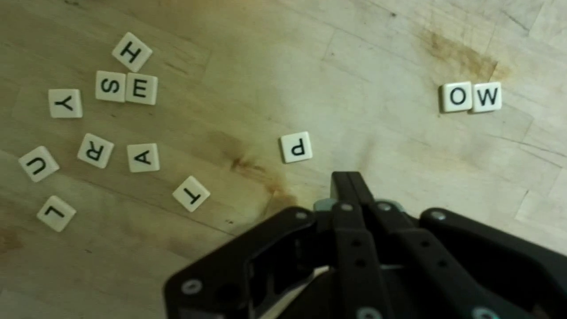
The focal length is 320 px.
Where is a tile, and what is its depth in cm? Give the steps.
Position in the image: (38, 163)
Edges: (30, 151), (47, 176)
Apparent size = sqrt((47 - 30)**2 + (176 - 151)**2) = 30 px
Physical size ~ 1.9 cm
Depth = focal length * physical size / apparent size = 320 * 1.9 / 30 = 20.3 cm
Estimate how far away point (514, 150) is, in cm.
22.5
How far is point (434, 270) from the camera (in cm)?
8.5
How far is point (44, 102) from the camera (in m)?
0.215
